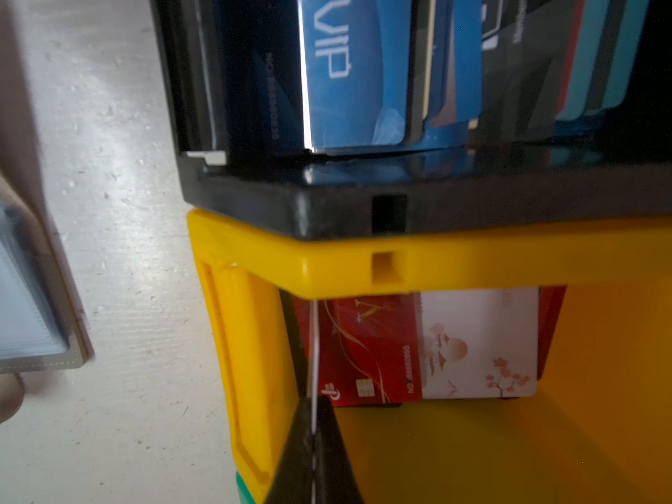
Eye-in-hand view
the yellow bin at (250, 349) to the credit card at (364, 349) straight line	0.059 metres
depth reading for the yellow bin at (250, 349)	0.098 metres
point (293, 479) or point (530, 313) nearer camera	Point (293, 479)
closer to viewer point (242, 221) vs point (88, 264)	Point (242, 221)
camera range to the credit card at (364, 349)	0.136 metres
front-most of point (221, 185), point (641, 433)	Point (221, 185)
